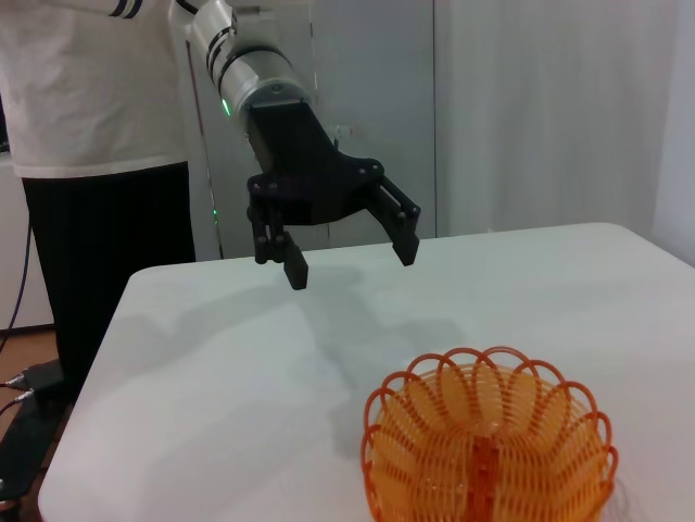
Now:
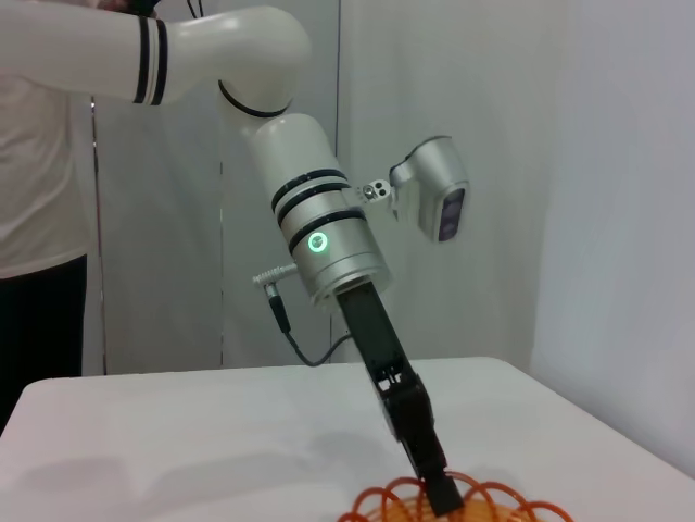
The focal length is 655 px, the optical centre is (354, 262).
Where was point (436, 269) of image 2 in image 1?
[545, 125]
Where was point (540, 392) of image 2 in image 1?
[660, 259]
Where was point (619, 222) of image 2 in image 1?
out of view
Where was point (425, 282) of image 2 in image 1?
[533, 141]
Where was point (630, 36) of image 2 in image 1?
out of view
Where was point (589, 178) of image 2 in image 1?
out of view
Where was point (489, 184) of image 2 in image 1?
[606, 22]
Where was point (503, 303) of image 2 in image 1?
[622, 160]
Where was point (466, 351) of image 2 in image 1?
[579, 214]
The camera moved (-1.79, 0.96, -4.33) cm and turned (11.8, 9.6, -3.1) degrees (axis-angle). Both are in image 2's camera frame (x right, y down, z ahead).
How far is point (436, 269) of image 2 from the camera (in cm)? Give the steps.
Same point in image 1: (545, 125)
Lens distortion: small
Without the rotation = (545, 125) rotated by (-11.8, -9.6, 3.1) degrees = (431, 271)
Parallax in x = 431 - 436 = -5 px, too small to triangulate
Depth: about 144.9 cm
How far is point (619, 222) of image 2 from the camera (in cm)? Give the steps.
Same point in image 1: out of view, so can't triangulate
Depth: about 76.1 cm
